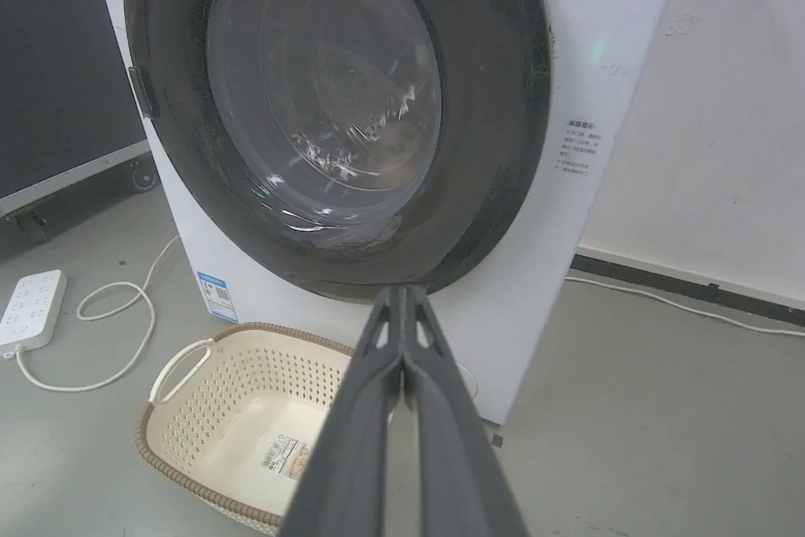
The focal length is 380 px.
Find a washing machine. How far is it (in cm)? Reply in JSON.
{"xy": [382, 133], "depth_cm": 43.5}
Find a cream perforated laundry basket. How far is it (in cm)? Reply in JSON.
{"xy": [227, 433], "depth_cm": 61.0}
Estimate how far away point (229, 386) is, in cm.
61.5
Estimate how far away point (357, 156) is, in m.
0.470
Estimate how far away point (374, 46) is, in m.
0.379
